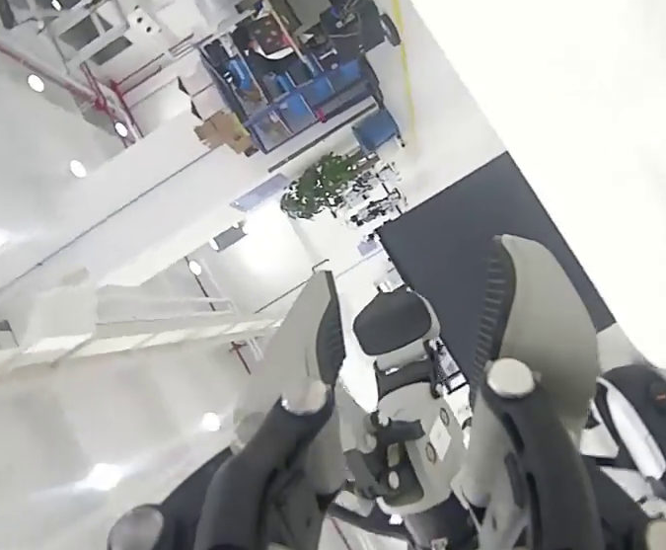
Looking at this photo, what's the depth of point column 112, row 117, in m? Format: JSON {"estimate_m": 6.995}
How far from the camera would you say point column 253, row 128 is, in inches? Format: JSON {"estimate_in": 191.5}
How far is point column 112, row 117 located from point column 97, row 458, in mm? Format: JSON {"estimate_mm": 4672}
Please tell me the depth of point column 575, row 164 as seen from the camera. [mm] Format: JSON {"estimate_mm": 421}
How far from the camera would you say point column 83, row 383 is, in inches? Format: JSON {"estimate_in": 197.8}
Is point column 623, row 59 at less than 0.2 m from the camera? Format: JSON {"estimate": false}
